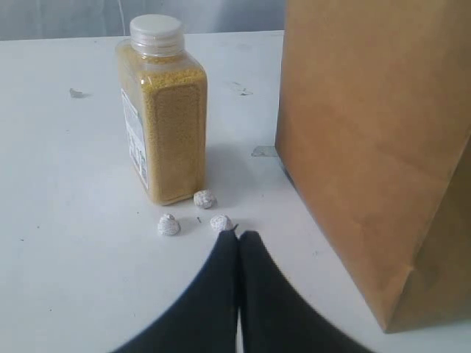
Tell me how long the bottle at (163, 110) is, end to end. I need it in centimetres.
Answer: 16.0 centimetres.
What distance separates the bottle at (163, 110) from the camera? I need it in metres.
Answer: 0.273 metres.
